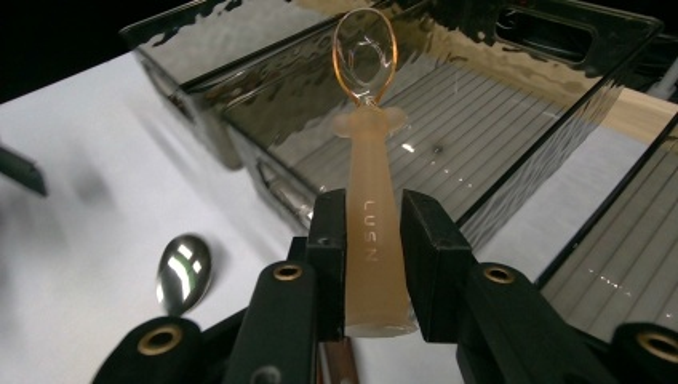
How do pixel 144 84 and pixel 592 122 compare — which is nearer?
pixel 592 122

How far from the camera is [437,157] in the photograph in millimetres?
270

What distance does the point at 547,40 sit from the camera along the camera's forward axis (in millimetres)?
288

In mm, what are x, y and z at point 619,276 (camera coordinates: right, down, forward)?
(161, 48, 197)

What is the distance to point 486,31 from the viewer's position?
0.321m

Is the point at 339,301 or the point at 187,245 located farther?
the point at 187,245

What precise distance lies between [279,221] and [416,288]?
0.178 metres

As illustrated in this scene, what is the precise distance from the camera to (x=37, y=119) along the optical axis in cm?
37.1

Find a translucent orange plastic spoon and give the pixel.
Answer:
[365, 170]

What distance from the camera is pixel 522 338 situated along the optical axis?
0.051 meters

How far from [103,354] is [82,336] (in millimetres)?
21

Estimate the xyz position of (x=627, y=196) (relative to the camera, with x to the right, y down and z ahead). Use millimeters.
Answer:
(193, 3, 230)

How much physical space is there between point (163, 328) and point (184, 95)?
213 mm

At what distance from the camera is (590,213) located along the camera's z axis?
0.224 m

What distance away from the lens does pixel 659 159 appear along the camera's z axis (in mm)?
249

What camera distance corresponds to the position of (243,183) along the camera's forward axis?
27.6 cm

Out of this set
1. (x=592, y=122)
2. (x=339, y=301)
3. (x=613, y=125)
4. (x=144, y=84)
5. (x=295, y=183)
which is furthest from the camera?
(x=144, y=84)

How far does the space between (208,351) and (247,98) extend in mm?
188
